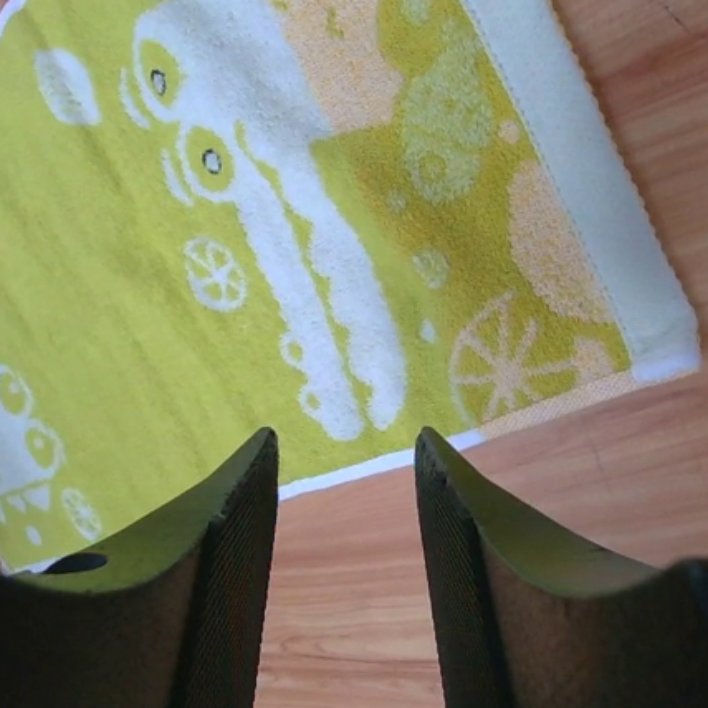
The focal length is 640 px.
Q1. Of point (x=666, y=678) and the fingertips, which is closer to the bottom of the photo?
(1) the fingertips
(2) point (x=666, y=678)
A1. (2)

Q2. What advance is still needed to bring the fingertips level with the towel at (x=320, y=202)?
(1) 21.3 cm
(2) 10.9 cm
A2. (2)

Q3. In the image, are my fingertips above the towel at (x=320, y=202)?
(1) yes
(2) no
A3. (2)

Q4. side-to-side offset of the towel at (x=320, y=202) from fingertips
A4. left by 1.0 cm

